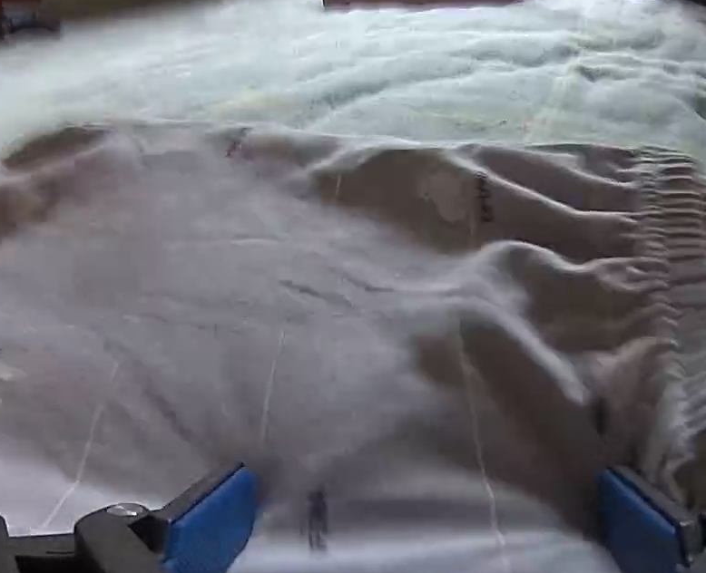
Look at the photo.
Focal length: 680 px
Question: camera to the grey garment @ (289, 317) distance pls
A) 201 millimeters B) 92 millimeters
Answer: A

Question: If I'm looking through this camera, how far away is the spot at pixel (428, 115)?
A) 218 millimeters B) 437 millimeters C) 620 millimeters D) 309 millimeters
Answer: D

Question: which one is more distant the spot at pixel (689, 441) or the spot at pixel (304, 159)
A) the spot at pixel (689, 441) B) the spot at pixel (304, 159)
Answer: B

